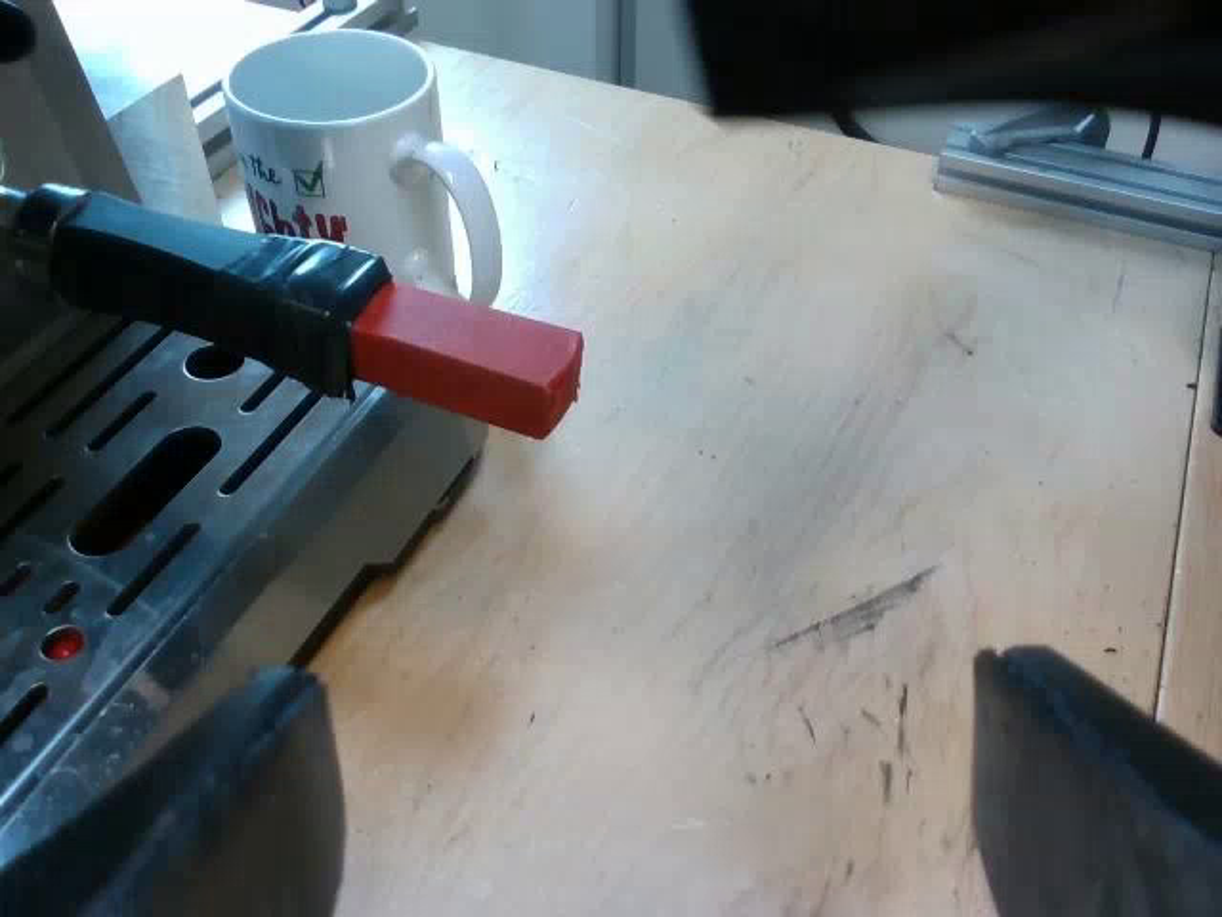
**If this photo were printed on thin paper, held up to a light and viewed from the back, on which side would the white mug be: right or left?**
Right

**To hold on to the white mug for as long as possible while panning, which way should the camera go, left or right?**
Left

**Scanning the photo bottom row first and moving up, which gets encountered earlier, the white mug or the red block seen at column 468, row 363?**
The red block

**At a constant speed, which of the red block seen at column 468, row 363 or the white mug would the camera reach sooner if heading straight for it?**
The red block

